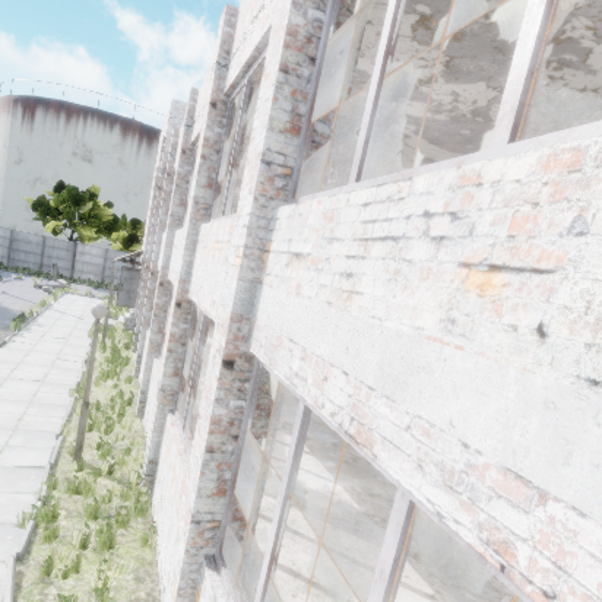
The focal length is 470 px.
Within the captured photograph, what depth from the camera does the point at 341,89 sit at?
446 centimetres

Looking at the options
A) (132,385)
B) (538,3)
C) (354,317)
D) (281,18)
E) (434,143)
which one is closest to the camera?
(538,3)

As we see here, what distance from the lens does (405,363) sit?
2.03 metres

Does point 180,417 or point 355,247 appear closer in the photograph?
point 355,247

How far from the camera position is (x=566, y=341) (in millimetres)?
1359

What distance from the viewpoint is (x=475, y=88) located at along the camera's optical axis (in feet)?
23.0

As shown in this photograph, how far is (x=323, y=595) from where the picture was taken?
530 centimetres

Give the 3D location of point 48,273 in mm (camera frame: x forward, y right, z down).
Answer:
(44681, -24445, -2445)

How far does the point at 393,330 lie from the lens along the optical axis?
2.17 metres

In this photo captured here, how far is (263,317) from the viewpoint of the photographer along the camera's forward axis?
4036 mm

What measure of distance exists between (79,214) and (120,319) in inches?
986

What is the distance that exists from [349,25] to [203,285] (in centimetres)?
396

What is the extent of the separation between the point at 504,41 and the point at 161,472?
26.4 ft

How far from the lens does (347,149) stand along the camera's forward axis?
11201 mm

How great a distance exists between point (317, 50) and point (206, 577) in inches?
195

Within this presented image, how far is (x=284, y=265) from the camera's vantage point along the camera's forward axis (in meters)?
3.78

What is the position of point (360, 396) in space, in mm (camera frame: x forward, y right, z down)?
(2317, 292, 488)

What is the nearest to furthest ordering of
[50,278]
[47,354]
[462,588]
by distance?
[462,588] → [47,354] → [50,278]

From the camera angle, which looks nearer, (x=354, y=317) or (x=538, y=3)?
(x=538, y=3)

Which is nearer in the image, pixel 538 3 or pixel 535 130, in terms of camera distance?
pixel 538 3

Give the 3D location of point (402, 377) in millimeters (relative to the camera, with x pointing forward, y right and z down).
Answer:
(2028, 437, 342)

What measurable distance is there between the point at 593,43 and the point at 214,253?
4.99 m

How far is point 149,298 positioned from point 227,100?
10.1m
